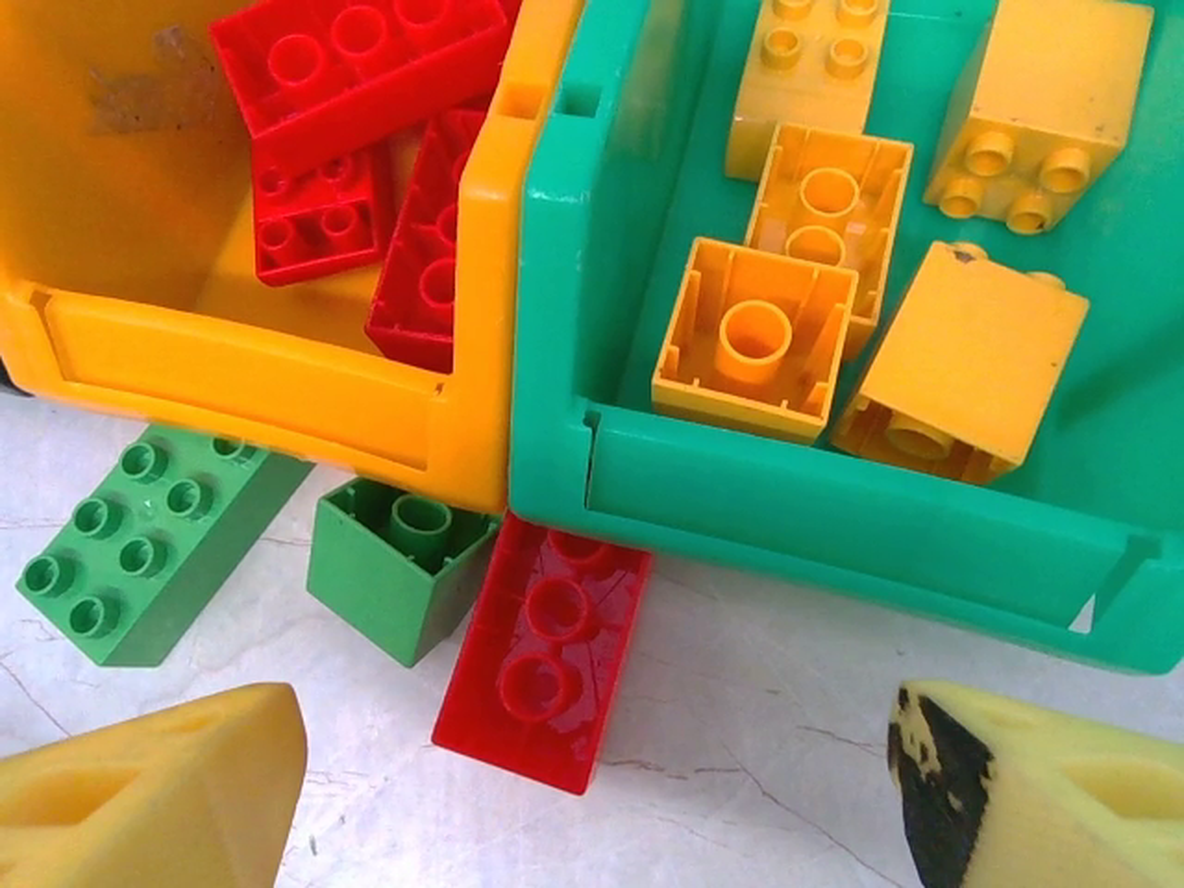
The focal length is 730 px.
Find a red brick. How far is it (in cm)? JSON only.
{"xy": [542, 652], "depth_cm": 14.5}
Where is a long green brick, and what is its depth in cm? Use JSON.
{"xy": [139, 546], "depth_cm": 16.5}
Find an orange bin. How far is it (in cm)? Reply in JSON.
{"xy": [241, 361], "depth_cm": 14.7}
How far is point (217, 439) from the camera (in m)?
0.168
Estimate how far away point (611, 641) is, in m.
0.144
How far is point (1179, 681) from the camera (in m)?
0.149
